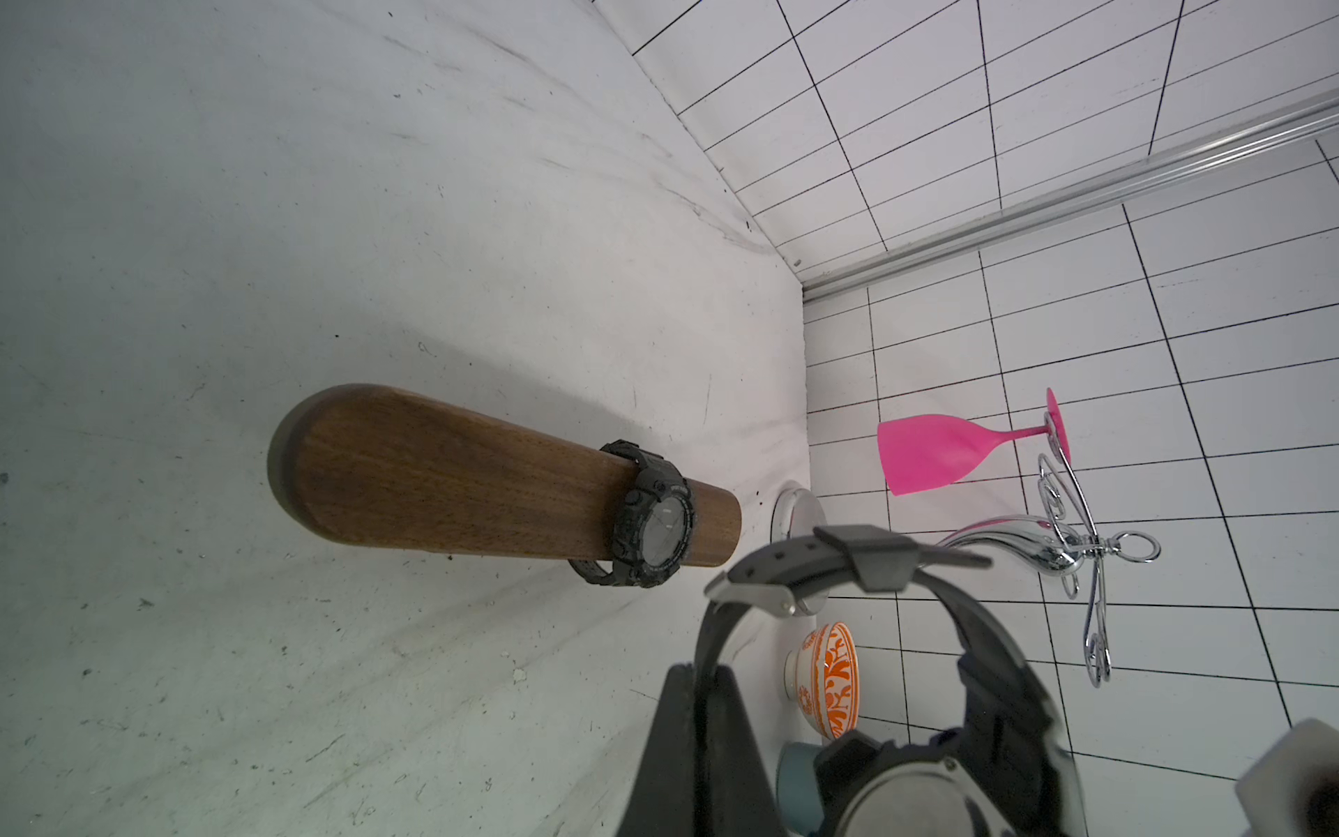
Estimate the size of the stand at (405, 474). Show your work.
Real size ≈ 13.2 cm
Opposite edges: (271, 440), (611, 528)
Apparent size = √((611 - 271)² + (528 - 440)²) = 351 px
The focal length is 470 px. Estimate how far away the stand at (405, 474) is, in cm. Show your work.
Depth = focal length × real size / apparent size = 470 × 13.2 / 351 = 17.7 cm
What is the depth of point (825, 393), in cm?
77.8
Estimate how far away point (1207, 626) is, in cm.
47.5
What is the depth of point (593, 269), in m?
0.372
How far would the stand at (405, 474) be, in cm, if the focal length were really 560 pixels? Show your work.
Depth = focal length × real size / apparent size = 560 × 13.2 / 351 = 21.1 cm
